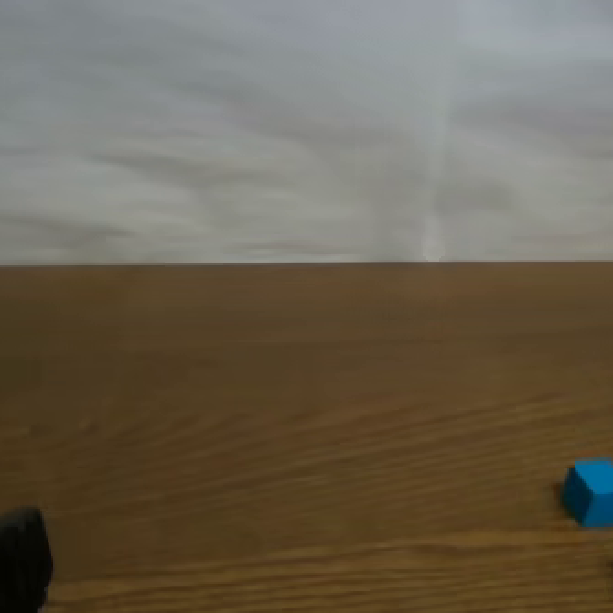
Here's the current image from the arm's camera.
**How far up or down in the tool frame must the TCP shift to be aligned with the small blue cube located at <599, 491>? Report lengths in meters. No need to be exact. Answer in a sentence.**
The gripper should go 0.16 m down.

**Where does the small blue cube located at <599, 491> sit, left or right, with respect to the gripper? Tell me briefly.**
right

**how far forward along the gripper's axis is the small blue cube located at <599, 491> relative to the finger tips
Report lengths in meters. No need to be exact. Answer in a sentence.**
That'd be 0.20 m.

